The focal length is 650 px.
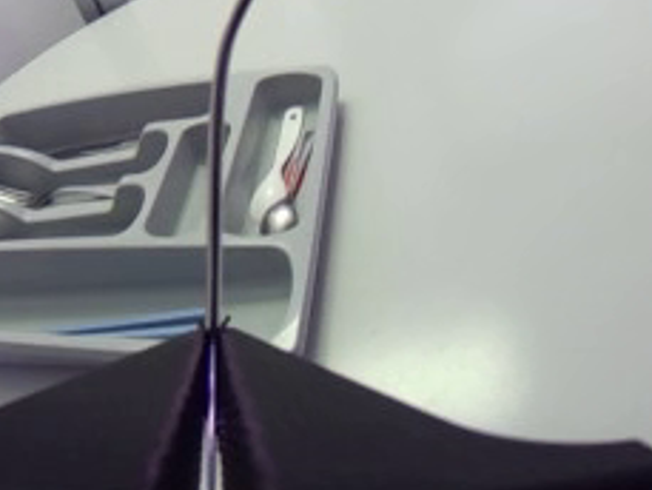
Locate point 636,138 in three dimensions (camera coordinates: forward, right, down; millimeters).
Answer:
(424, 226, -70)

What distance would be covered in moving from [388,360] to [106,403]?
0.999 feet

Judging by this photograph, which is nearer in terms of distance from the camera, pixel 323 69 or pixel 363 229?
pixel 363 229

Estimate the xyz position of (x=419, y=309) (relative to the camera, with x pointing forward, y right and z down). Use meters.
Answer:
(0.380, 0.056, 0.038)

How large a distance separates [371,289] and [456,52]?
0.872 feet

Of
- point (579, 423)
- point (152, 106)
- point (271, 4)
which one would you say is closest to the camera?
point (579, 423)

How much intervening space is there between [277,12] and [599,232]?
1.540 ft

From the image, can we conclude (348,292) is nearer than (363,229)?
Yes

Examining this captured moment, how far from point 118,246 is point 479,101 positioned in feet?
0.979

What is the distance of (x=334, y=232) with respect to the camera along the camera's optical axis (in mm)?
441

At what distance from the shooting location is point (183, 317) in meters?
0.414

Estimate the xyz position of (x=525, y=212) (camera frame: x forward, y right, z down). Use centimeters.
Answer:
(40.7, 13.0, -1.9)

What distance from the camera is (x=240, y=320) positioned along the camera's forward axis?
404mm

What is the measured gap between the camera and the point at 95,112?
1.886 ft

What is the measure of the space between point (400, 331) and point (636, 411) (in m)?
0.144

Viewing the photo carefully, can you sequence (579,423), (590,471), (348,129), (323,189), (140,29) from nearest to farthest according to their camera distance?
(590,471), (579,423), (323,189), (348,129), (140,29)

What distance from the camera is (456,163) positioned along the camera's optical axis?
457 mm

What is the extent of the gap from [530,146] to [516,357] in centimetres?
17.3

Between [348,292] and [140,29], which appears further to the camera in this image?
[140,29]

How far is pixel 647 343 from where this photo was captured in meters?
0.321

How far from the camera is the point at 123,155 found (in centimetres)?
53.0

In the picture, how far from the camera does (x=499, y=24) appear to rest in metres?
0.566

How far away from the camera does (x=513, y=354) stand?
34.2 cm
